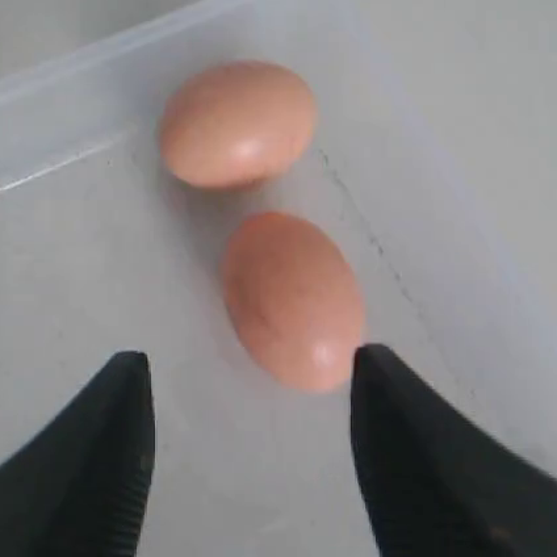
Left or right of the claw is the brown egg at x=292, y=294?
right

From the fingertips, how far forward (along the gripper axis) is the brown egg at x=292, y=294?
approximately 7.8 cm

